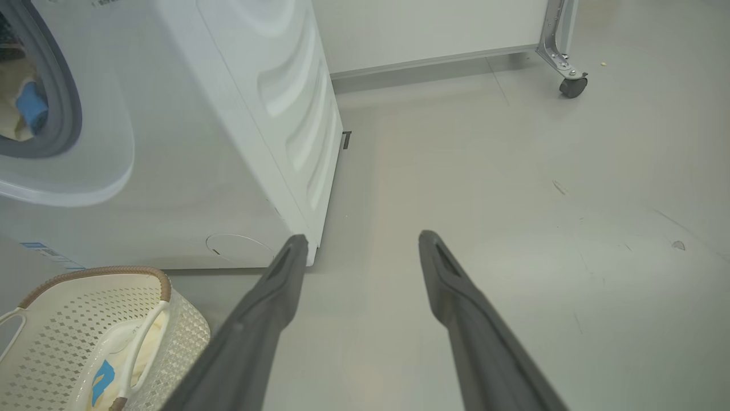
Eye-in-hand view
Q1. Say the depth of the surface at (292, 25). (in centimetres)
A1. 43.8 centimetres

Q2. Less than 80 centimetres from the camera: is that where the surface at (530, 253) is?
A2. Yes

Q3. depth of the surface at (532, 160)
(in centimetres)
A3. 59.5 centimetres

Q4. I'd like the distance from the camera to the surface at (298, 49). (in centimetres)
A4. 46.1 centimetres

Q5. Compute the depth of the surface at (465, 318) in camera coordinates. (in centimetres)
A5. 7.9 centimetres

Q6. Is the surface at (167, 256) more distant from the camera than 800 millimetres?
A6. No

